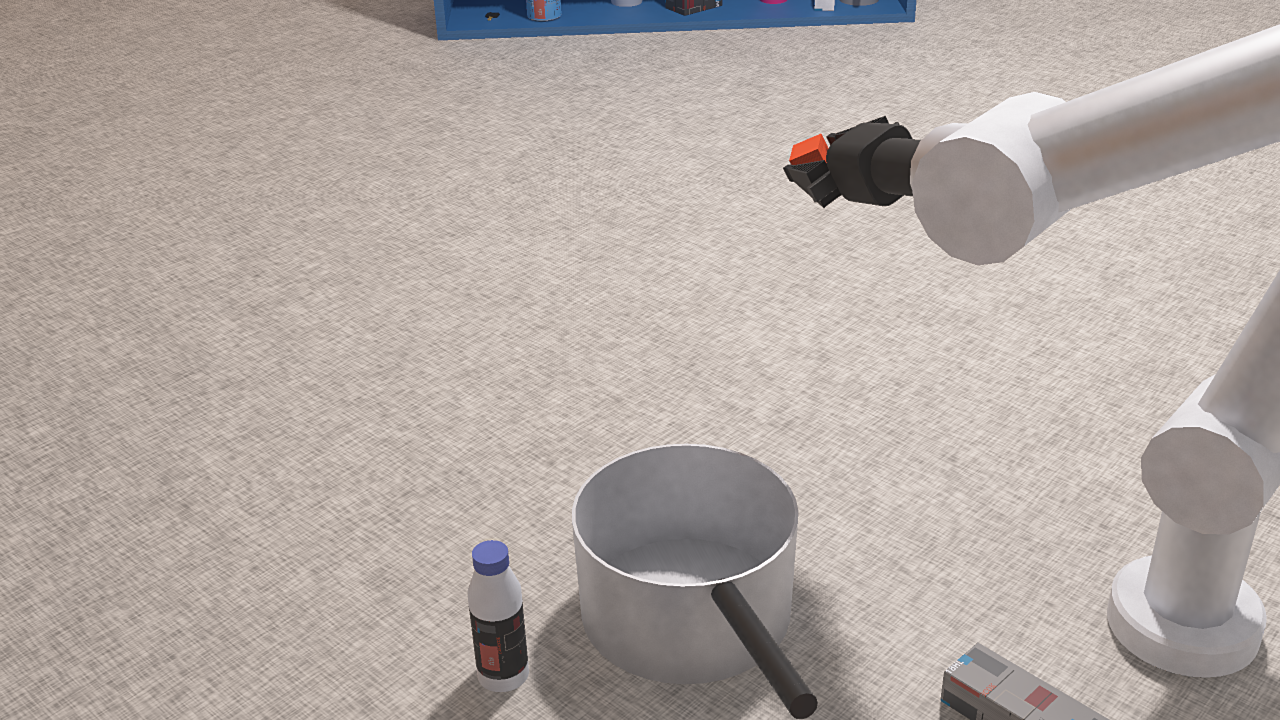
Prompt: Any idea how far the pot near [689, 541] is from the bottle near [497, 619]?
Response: Just about 0.27 m.

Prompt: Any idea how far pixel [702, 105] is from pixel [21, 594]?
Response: Just about 1.38 m.

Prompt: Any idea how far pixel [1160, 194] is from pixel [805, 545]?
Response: Just about 0.96 m.

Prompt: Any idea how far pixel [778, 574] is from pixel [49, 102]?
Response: Just about 1.79 m.

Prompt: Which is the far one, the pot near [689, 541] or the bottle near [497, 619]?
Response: The pot, it's more distant.

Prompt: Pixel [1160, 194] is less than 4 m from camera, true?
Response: Yes

